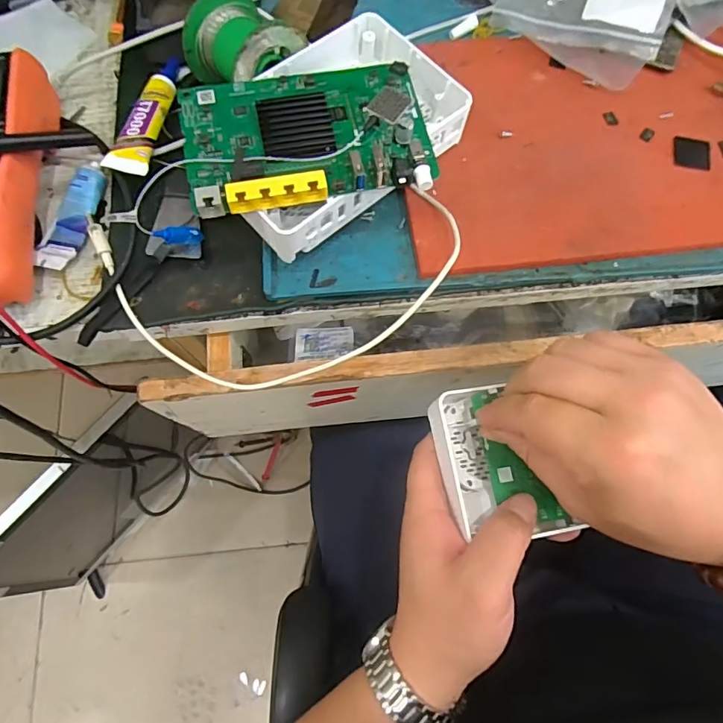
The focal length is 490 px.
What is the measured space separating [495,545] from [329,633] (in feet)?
0.673

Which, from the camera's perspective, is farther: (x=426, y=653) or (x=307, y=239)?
(x=307, y=239)

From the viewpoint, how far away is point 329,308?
32.7 cm

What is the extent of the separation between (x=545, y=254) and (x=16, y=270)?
0.341 meters

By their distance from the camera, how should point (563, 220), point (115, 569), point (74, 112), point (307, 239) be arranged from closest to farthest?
point (307, 239), point (563, 220), point (74, 112), point (115, 569)

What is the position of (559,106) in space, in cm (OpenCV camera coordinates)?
(14.7, -18.9, 36.0)

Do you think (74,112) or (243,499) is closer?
(74,112)

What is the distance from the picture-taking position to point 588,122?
355mm

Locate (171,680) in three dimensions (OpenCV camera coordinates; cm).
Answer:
(-36.5, 61.1, 93.2)

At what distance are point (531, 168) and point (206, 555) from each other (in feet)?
3.146

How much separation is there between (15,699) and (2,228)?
3.395 feet

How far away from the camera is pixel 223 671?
93.9 cm

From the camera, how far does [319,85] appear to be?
1.025 feet

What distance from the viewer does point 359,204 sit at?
312mm

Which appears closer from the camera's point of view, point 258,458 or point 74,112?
point 74,112

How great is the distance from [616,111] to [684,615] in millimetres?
421

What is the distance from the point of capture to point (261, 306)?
12.70 inches

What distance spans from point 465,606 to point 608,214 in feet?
0.881

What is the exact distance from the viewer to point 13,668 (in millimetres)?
929

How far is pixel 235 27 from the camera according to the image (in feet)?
1.100

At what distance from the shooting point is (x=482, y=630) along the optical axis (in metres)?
0.245

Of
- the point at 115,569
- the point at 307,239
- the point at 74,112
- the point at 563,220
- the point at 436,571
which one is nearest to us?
the point at 436,571

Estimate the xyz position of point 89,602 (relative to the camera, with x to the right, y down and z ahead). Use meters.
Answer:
(-0.542, 0.481, 0.969)
